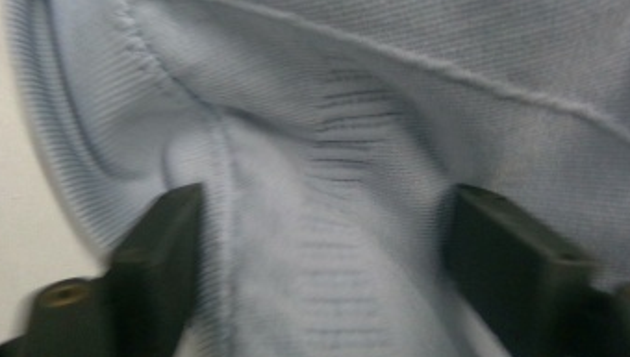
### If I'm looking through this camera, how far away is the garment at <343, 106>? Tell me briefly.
Looks like 87 mm.

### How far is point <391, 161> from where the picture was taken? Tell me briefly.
Depth: 92 mm.

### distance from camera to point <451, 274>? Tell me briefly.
About 94 mm from the camera.

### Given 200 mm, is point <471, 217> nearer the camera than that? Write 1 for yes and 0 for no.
1

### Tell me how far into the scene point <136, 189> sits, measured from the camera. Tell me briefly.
94 mm from the camera.

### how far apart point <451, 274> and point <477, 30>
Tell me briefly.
About 53 mm.

